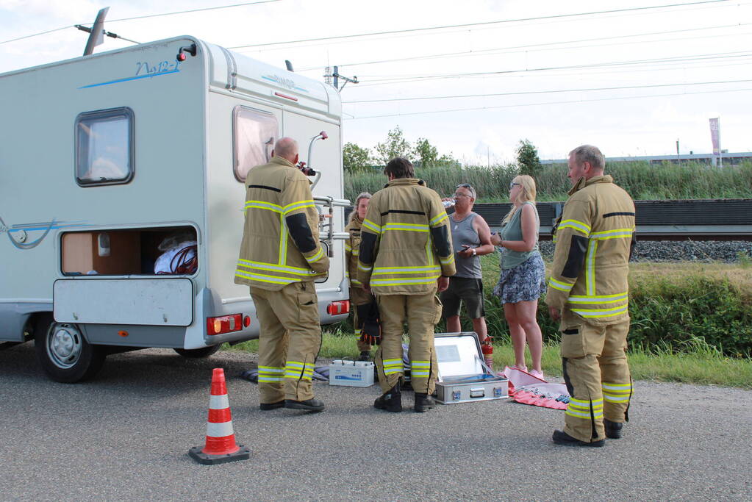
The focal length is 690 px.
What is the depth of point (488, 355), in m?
6.40
